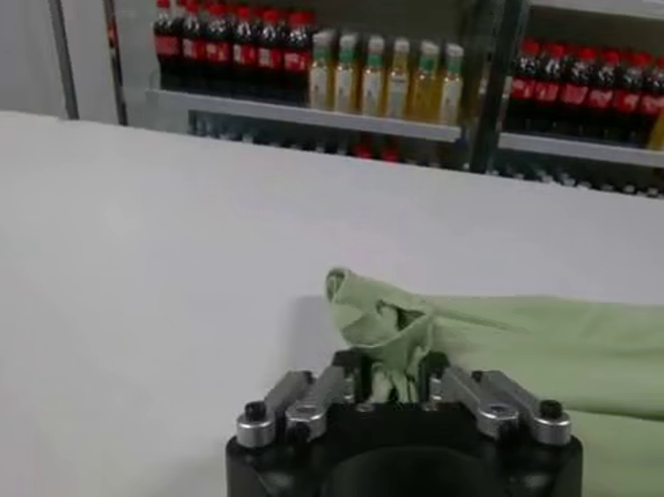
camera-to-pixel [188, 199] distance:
0.4 meters
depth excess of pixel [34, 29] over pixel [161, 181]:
1.5 meters
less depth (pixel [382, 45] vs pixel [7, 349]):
pixel [7, 349]
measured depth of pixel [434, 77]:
1.2 meters
